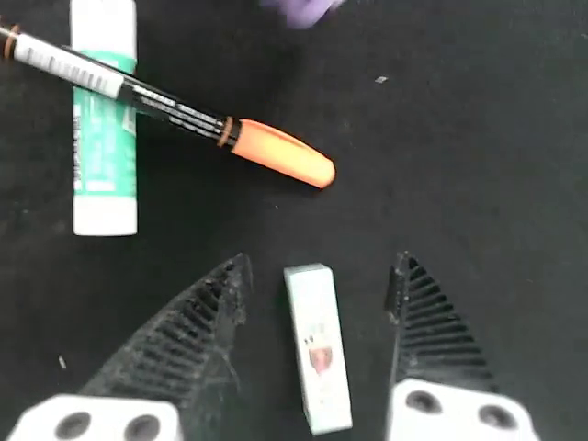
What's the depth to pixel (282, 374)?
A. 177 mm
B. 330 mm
A.
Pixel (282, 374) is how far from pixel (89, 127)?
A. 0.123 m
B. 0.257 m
A.
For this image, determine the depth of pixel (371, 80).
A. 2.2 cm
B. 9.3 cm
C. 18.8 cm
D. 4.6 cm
C.
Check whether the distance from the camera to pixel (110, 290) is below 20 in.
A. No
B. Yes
B.
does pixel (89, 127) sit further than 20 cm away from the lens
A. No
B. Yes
A.
